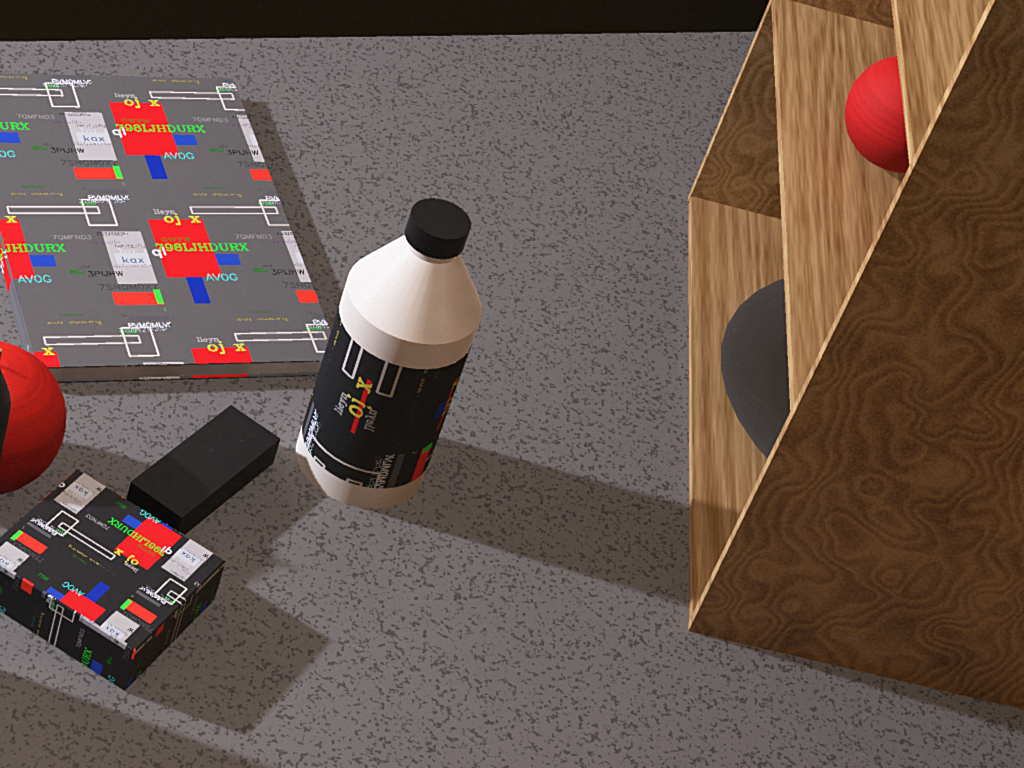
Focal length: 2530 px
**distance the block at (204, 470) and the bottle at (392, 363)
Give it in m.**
0.11

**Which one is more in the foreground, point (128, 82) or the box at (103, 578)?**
box at (103, 578)

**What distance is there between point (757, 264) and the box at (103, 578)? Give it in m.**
0.52

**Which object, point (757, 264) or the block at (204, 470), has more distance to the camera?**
point (757, 264)

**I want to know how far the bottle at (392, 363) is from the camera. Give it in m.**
1.23

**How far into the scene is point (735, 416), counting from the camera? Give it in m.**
1.42

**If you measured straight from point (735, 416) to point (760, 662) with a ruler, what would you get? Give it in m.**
0.18

